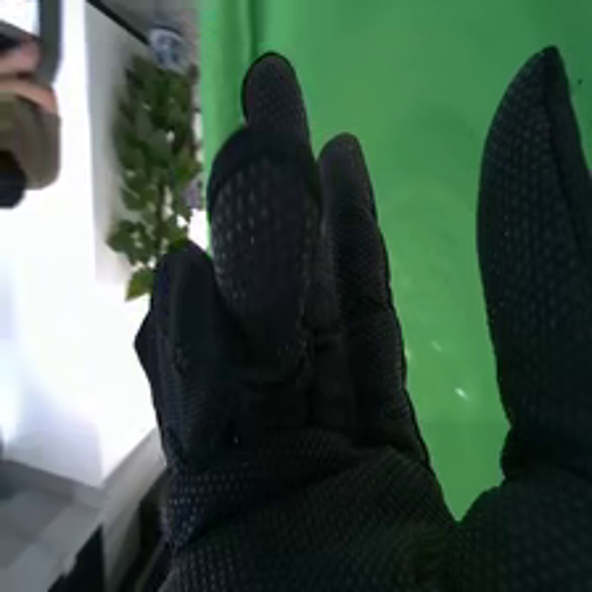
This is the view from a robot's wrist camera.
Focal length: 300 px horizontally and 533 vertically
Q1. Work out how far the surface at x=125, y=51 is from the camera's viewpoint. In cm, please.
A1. 252.1 centimeters

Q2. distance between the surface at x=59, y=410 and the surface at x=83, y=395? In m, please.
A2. 0.236 meters

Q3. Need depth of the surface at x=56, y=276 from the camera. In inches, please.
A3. 95.1 inches

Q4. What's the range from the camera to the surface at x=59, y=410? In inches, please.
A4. 99.0 inches

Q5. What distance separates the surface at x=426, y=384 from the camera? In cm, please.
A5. 114.4 centimeters

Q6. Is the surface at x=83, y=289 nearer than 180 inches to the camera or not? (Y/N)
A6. Y

